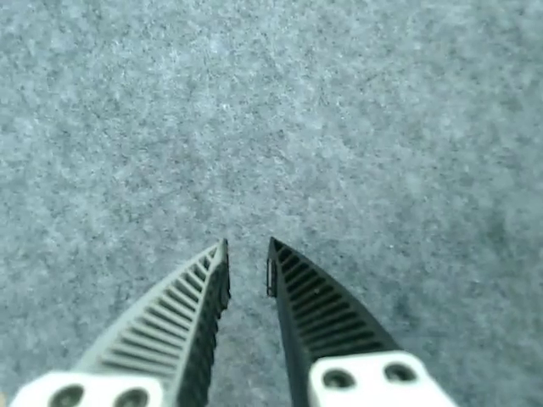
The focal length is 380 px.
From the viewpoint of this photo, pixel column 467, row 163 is 13.6cm away.
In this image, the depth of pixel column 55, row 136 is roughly 13.4cm.
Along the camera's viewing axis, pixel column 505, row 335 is 13.4cm out.
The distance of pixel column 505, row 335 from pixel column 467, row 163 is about 6.2cm.
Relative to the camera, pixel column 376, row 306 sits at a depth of 13.4cm.
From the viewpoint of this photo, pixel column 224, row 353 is 13.3cm away.
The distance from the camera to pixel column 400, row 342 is 13.3cm.
